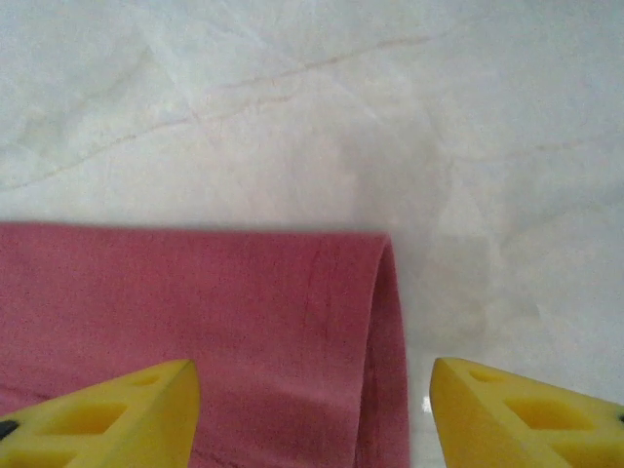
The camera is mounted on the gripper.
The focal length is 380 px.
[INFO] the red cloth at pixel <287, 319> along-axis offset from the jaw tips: 2.3 centimetres
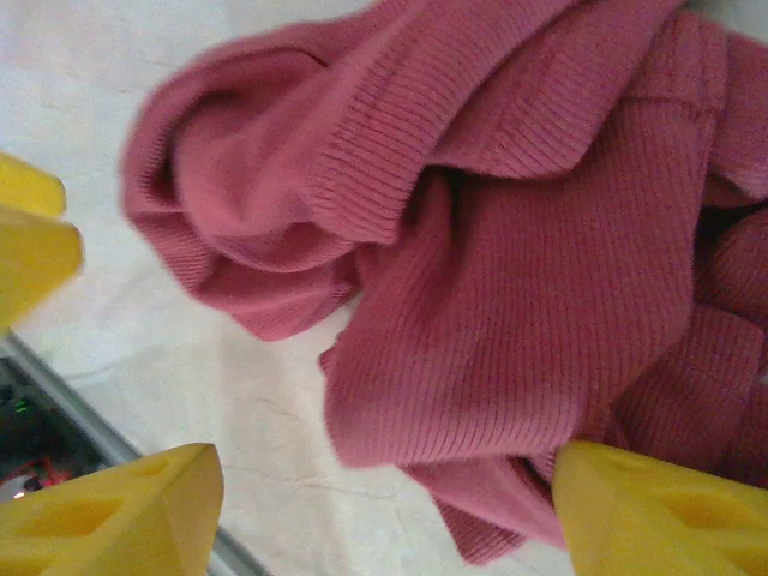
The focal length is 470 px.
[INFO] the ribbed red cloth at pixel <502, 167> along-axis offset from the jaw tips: 2.4 centimetres
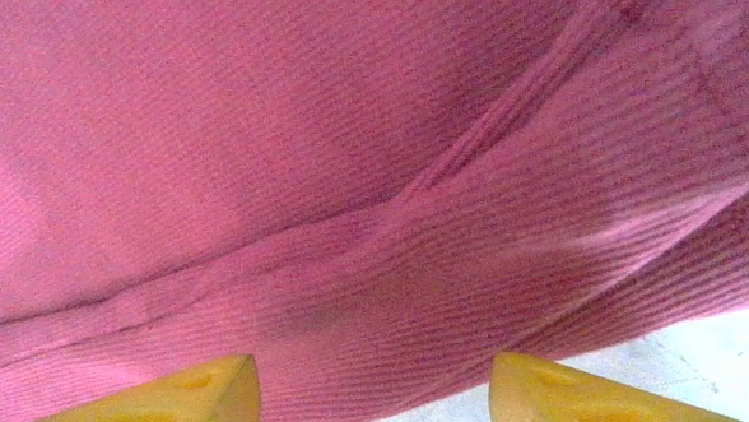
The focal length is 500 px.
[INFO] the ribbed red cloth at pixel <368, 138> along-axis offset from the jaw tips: 3.3 centimetres
